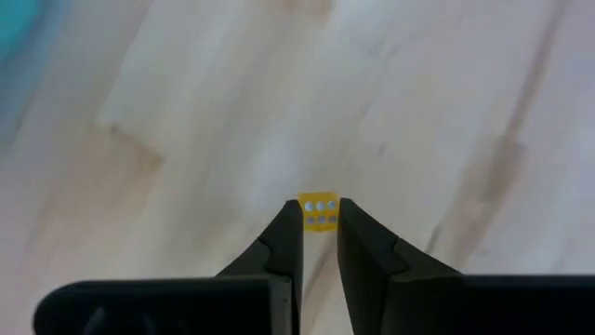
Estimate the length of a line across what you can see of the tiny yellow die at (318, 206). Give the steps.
Real size ≈ 1.4 cm
Edges: (318, 192), (318, 231)
Size in the image = 231 − 192 = 39 px
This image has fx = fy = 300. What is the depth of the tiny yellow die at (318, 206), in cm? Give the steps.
Depth = focal length × real size ÷ size in the image = 300 × 1.4 ÷ 39 = 10.8 cm
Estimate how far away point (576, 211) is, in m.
0.14
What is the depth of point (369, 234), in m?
0.08
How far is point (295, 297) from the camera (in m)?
0.07
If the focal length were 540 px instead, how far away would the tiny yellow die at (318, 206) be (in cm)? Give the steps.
Depth = focal length × real size ÷ size in the image = 540 × 1.4 ÷ 39 = 19.4 cm
